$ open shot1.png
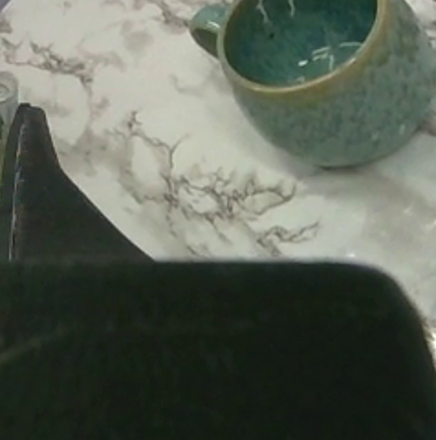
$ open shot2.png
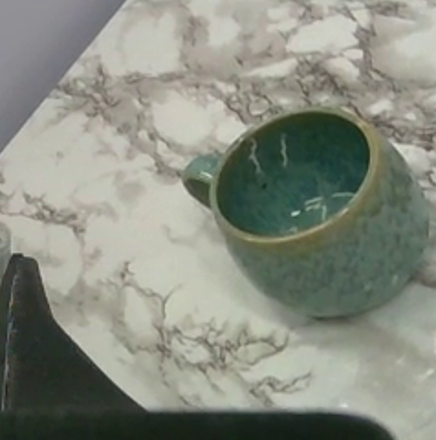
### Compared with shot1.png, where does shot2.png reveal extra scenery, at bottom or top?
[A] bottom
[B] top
B

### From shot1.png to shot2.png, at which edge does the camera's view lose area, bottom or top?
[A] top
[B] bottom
B

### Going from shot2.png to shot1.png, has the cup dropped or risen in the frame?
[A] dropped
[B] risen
B

